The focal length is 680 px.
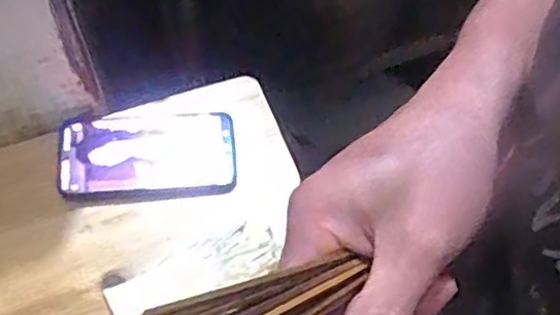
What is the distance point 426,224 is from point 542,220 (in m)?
0.08

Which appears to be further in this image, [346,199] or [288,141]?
[288,141]

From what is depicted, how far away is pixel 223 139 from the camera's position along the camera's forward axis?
0.64 metres

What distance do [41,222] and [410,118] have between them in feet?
1.39

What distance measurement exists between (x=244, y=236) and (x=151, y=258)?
84 mm

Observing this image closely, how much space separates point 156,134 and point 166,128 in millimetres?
11

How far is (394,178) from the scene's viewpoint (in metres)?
0.28

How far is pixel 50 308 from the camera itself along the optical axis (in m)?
0.58

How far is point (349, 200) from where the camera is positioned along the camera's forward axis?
278 millimetres

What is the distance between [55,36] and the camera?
54.0cm

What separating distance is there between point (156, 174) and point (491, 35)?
1.234ft

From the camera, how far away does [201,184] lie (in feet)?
2.05

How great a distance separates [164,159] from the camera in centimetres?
63.4

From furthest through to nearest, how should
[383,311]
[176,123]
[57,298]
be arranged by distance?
[176,123], [57,298], [383,311]

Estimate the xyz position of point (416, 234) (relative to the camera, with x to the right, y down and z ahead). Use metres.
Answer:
(0.054, 0.031, 0.270)

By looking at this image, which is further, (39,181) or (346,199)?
(39,181)

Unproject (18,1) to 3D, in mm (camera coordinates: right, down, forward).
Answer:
(-189, -113, 495)

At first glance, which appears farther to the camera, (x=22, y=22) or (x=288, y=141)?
(x=288, y=141)

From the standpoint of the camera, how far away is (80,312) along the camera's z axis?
0.58 m

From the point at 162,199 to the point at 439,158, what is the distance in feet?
1.26

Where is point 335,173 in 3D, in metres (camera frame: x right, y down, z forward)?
(0.024, 0.007, 0.287)

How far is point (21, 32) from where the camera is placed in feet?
1.71

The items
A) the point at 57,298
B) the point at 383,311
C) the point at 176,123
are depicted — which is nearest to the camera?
the point at 383,311
